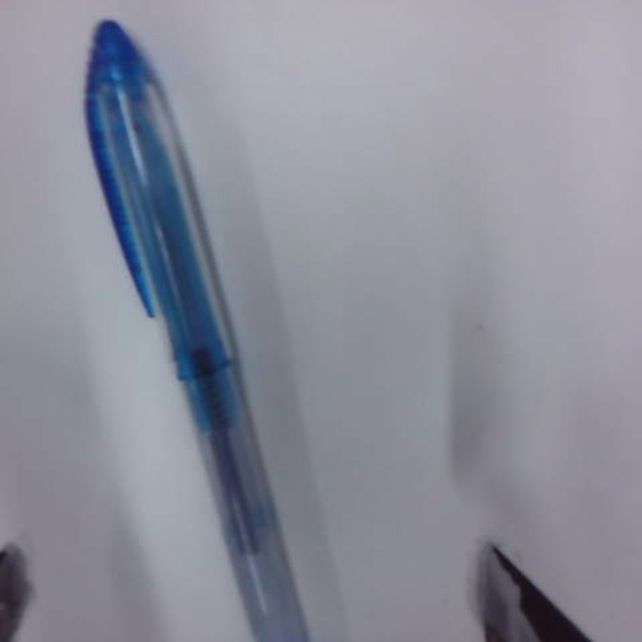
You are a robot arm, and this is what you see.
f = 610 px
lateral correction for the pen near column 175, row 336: Left
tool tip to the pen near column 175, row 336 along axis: 4.6 cm
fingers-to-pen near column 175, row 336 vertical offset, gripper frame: 1.1 cm up
